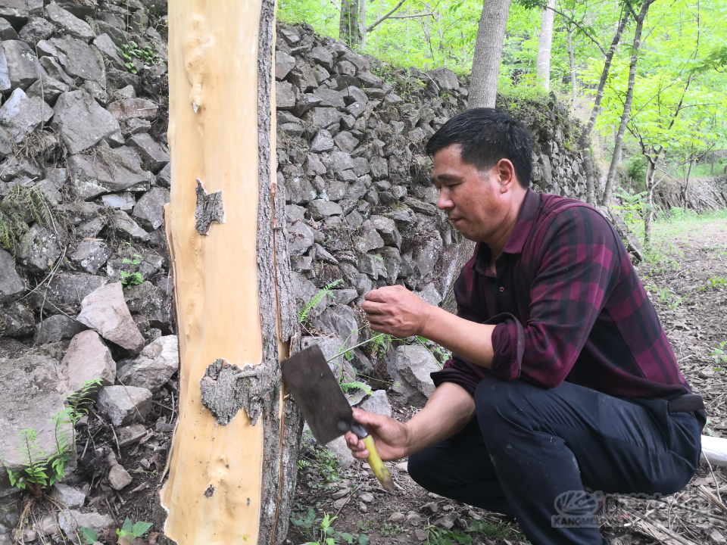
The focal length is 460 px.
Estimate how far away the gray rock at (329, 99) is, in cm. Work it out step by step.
Opposite edges: (314, 94), (343, 97)
True size ≈ 30.3 cm
Apparent size = √((343 − 314)² + (97 − 94)²) = 29 px
Distance from the camera = focal length × true size ÷ apparent size = 460 × 30.3 ÷ 29 = 480.6 cm
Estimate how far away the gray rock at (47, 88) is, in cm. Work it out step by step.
Opposite edges: (25, 90), (69, 88)
True size ≈ 30.5 cm
Apparent size = √((69 − 25)² + (90 − 88)²) = 44 px
Distance from the camera = focal length × true size ÷ apparent size = 460 × 30.5 ÷ 44 = 318.9 cm
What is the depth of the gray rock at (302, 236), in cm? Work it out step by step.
Opposite edges: (299, 220), (299, 255)
True size ≈ 29.3 cm
Apparent size = 255 − 220 = 35 px
Distance from the camera = focal length × true size ÷ apparent size = 460 × 29.3 ÷ 35 = 385.1 cm
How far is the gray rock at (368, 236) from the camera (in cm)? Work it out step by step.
Opposite edges: (365, 220), (382, 247)
True size ≈ 30.5 cm
Apparent size = √((382 − 365)² + (247 − 220)²) = 32 px
Distance from the camera = focal length × true size ÷ apparent size = 460 × 30.5 ÷ 32 = 438.4 cm
